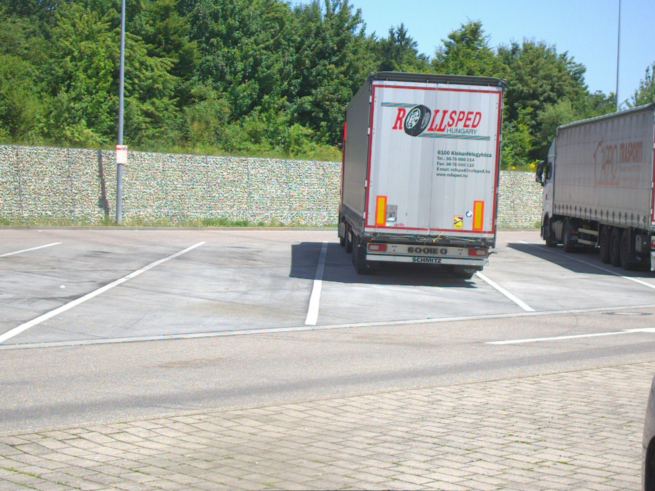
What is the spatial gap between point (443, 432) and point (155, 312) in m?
11.2

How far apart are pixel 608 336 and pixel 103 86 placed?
3621cm

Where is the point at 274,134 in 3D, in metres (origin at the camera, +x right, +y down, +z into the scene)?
(-2.17, -4.50, 57.18)

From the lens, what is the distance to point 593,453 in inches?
329

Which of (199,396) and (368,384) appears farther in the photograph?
(368,384)

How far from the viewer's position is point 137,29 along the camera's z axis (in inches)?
1888

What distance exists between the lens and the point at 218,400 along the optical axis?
1099 centimetres

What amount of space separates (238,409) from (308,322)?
9112 mm

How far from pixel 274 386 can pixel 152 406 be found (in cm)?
162

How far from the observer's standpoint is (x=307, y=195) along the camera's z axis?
5482cm

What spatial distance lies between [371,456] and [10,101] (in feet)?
139

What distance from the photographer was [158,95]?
5313 centimetres

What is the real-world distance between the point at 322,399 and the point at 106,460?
11.4ft

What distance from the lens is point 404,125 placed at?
2650 centimetres

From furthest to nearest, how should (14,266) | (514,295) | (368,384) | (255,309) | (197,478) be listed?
(14,266) > (514,295) > (255,309) > (368,384) > (197,478)

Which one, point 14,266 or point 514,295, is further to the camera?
point 14,266

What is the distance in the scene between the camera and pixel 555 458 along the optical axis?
8.19 meters

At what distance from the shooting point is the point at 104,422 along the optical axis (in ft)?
32.0

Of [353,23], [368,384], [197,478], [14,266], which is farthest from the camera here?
[353,23]

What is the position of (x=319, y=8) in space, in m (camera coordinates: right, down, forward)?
(-0.35, -10.45, 62.14)

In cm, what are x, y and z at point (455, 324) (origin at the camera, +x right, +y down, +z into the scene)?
(178, 110, 1962)

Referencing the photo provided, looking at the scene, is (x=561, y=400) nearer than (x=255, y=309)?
Yes

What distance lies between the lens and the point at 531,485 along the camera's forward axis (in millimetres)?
7453
